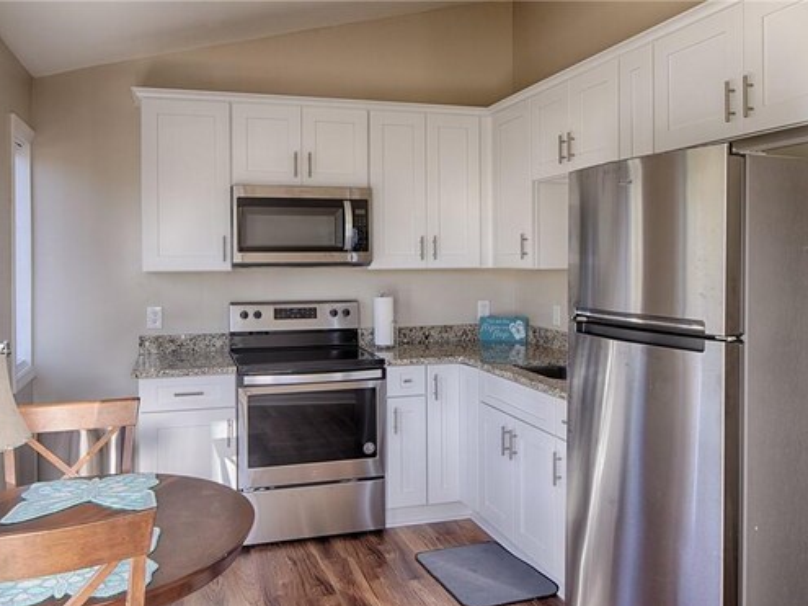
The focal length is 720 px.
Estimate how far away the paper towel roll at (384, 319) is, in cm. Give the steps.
Edge pixels: (383, 295), (384, 348)
Actual size ≈ 30.6 cm
Size in pixels = √((384 - 383)² + (348 - 295)²) = 53 px
Distance = focal length × actual size / size in pixels = 720 × 30.6 / 53 = 415.7 cm
